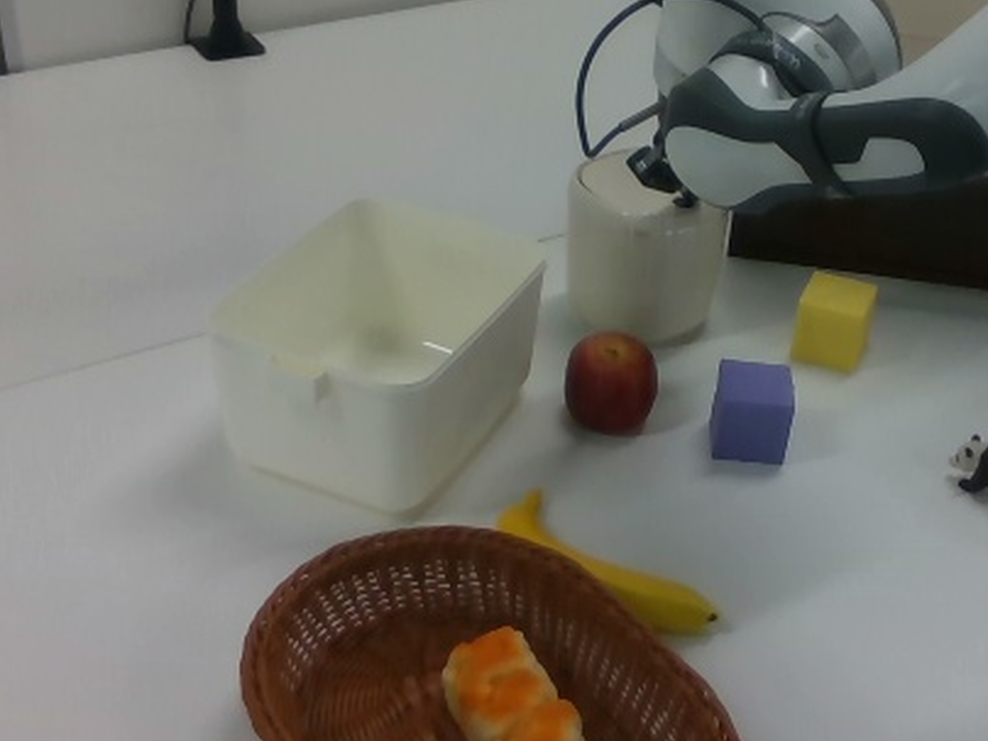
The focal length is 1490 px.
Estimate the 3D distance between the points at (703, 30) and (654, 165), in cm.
19.8
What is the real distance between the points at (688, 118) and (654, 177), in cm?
24.8
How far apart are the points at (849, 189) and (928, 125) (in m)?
0.086
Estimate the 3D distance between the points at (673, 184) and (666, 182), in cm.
1.4
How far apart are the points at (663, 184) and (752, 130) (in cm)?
30.7
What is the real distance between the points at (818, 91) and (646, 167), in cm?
26.0
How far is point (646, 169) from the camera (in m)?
1.199
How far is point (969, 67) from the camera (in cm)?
81.5
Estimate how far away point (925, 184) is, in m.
0.861
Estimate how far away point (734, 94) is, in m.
0.947
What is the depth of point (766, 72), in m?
0.957
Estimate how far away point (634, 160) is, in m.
1.202
